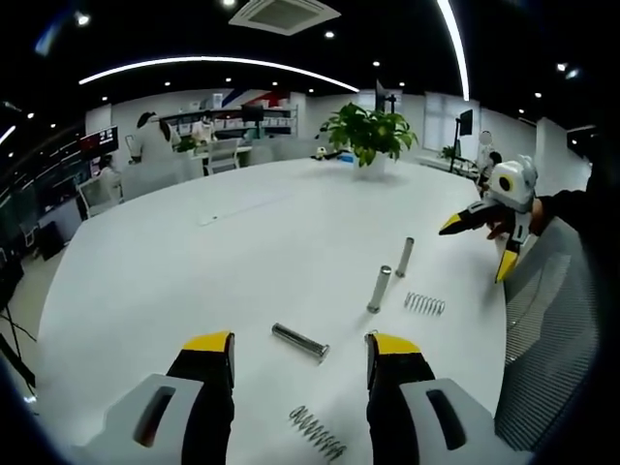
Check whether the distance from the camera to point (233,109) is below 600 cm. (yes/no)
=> yes
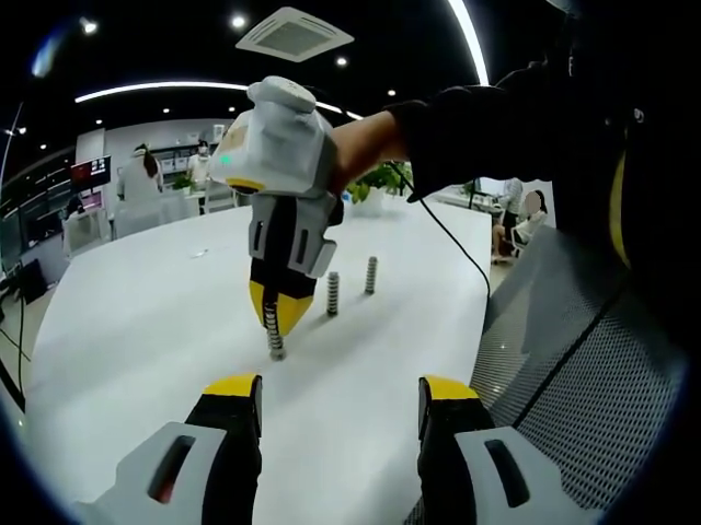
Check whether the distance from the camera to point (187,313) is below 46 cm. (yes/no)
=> yes
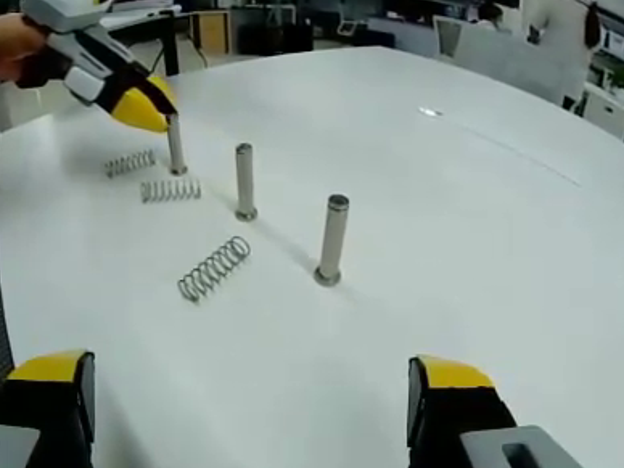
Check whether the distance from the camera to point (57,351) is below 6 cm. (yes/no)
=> no
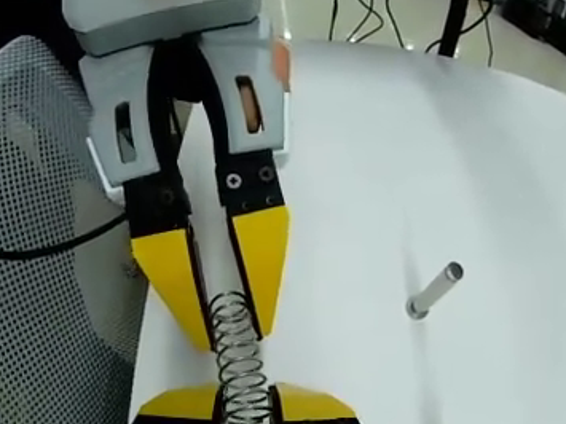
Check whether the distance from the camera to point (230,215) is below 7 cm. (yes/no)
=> no
